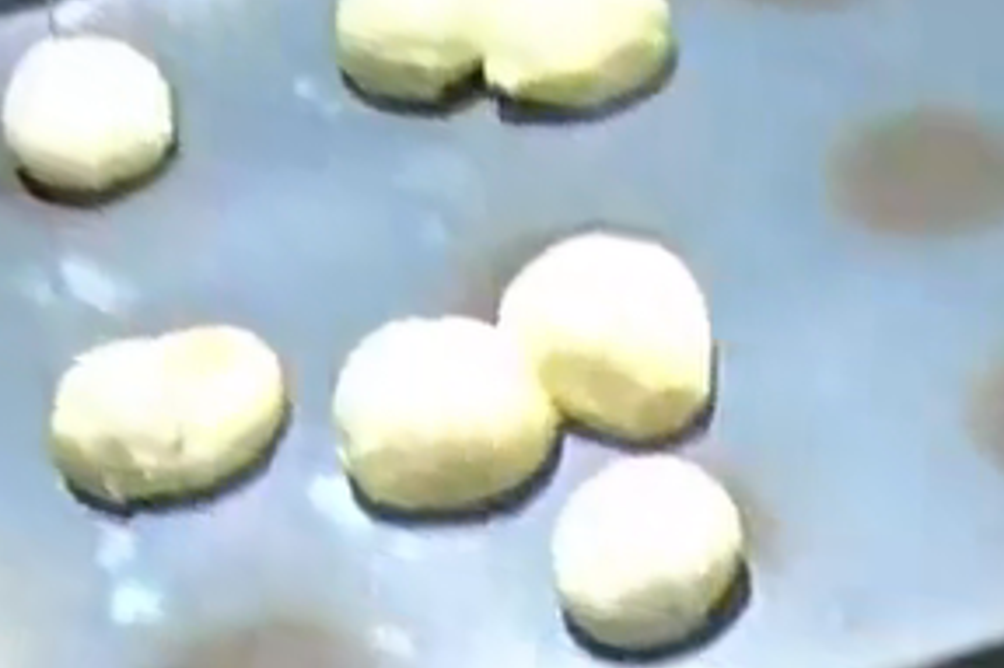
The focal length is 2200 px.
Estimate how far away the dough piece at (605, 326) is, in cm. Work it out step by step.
Edges: (497, 322), (711, 322)
Actual span: about 6.6 cm
Span in pixels = 711 - 497 = 214 px
Distance from the camera = focal length * actual span / span in pixels = 2200 * 6.6 / 214 = 67.9 cm
